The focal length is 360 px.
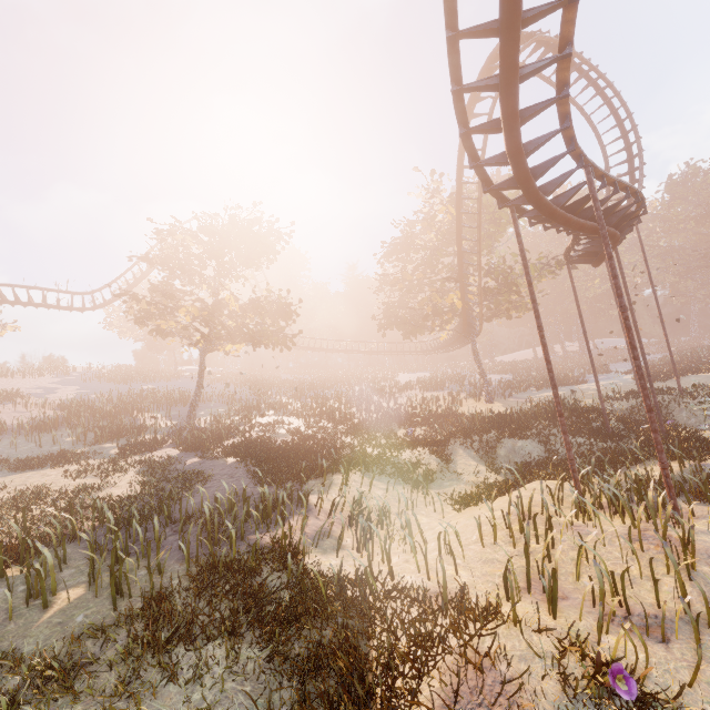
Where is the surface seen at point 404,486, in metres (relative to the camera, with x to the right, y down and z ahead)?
(2.11, 5.62, 15.18)

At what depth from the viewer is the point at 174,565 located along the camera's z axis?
8703 millimetres

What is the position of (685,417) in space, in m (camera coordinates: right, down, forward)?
(17.98, 3.42, 19.34)

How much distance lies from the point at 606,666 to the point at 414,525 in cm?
745

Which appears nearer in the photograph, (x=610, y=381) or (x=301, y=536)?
(x=301, y=536)

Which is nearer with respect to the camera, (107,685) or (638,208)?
(107,685)

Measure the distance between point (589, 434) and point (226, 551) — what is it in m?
17.6

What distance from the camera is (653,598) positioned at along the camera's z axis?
21.0ft

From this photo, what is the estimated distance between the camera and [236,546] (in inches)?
372

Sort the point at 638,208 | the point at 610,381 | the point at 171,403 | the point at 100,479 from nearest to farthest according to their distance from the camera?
the point at 638,208
the point at 100,479
the point at 171,403
the point at 610,381

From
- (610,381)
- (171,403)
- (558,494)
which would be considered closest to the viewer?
(558,494)

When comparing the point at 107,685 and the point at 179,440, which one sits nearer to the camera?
the point at 107,685

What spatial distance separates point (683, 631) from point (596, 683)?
89.2 inches

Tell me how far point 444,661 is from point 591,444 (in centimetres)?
1621

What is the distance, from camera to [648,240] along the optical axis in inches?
2537

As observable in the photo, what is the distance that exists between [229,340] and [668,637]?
2297cm

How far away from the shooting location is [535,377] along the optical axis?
4753 centimetres

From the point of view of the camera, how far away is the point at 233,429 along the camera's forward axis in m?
23.6

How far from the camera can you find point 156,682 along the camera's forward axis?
17.8 ft

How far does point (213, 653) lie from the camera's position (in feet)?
19.2

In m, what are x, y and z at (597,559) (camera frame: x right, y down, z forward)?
(5.23, 4.41, 7.66)

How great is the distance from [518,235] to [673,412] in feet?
57.1

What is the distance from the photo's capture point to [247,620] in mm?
6496
